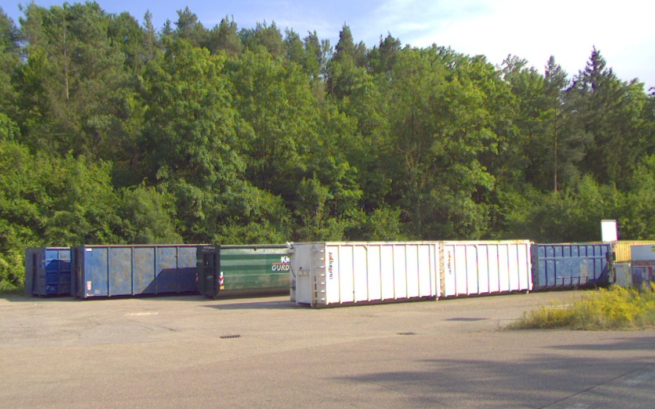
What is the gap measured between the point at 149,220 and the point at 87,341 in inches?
903

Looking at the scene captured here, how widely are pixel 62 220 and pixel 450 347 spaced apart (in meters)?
30.5

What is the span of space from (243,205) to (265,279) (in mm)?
12932

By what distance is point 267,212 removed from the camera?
45399mm

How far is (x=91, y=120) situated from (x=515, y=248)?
97.0 feet

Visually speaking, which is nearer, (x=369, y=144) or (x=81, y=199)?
(x=81, y=199)

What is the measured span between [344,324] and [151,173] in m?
30.5

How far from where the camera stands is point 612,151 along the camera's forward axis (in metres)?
56.7

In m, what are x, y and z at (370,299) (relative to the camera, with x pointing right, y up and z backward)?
(1.69, -3.75, -24.09)

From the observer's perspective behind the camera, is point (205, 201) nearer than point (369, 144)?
Yes

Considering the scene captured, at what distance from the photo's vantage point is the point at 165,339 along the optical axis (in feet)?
46.3

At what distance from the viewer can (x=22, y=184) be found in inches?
1401

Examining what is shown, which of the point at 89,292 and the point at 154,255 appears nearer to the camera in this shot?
the point at 89,292

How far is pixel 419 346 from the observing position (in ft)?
36.9

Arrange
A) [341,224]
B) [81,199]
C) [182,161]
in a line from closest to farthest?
[81,199], [341,224], [182,161]

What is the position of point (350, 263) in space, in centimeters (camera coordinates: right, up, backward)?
(83, -229, -2333)

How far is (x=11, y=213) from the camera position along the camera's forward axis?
3468 cm

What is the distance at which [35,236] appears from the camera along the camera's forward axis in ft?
111

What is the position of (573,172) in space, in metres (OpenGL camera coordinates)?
(20.00, 2.47, -52.20)

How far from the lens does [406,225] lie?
46.7m

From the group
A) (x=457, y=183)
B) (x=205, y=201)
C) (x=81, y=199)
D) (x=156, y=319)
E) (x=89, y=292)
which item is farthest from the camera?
(x=457, y=183)

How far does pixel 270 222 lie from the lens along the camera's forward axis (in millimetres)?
44367

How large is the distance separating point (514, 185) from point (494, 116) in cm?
598
